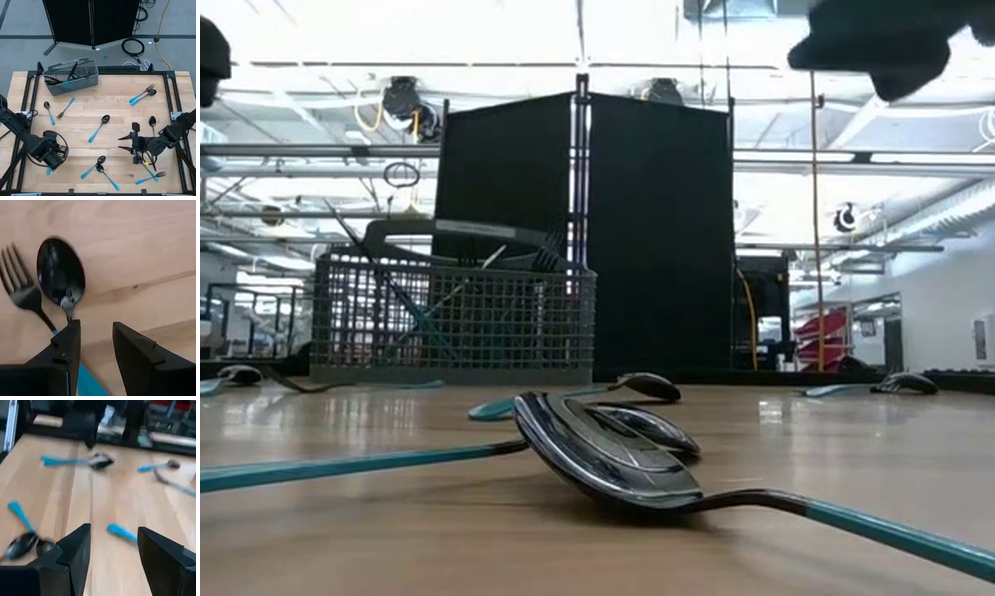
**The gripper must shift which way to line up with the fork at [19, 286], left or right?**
Left

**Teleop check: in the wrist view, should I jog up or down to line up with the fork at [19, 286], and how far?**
Up 0.6 inches

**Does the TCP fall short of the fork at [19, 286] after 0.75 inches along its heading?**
Yes

